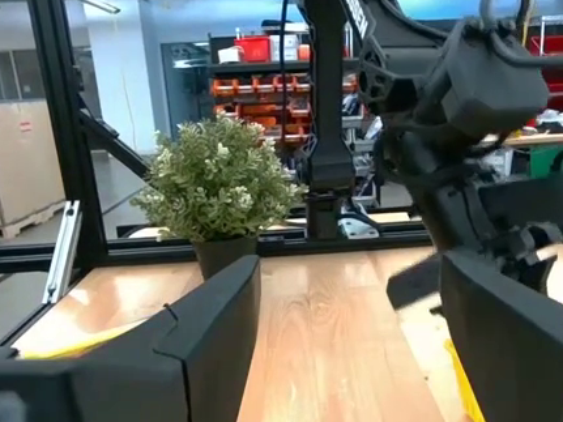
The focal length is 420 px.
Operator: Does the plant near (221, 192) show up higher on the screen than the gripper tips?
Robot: yes
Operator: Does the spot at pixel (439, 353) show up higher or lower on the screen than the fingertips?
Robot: lower
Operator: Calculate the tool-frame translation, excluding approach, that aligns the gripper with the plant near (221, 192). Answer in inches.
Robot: left 4.2 / down 4.0
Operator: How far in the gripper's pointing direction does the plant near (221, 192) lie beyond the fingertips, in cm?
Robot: 34.0
